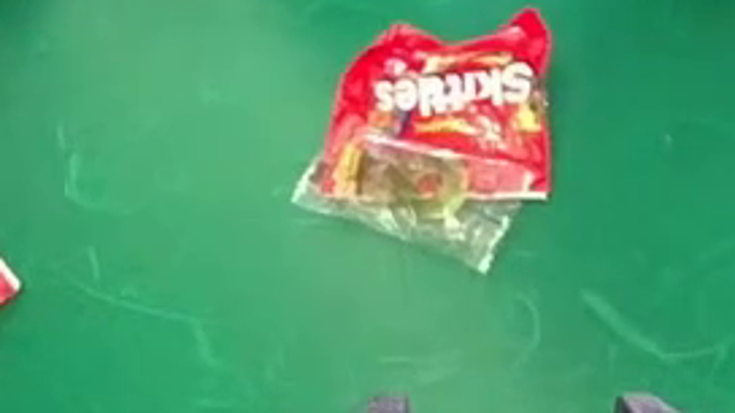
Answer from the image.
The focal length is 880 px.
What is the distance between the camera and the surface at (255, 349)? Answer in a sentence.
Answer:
It's roughly 309 mm from the lens.
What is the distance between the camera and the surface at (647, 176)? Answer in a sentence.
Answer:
It's roughly 286 mm from the lens.
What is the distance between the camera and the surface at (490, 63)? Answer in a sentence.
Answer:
It's roughly 311 mm from the lens.
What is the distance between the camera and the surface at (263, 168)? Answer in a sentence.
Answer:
It's roughly 346 mm from the lens.
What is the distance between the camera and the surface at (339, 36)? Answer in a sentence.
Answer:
It's roughly 362 mm from the lens.
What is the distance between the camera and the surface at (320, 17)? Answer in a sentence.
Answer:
It's roughly 370 mm from the lens.
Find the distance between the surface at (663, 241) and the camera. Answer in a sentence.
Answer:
It's about 274 mm away.
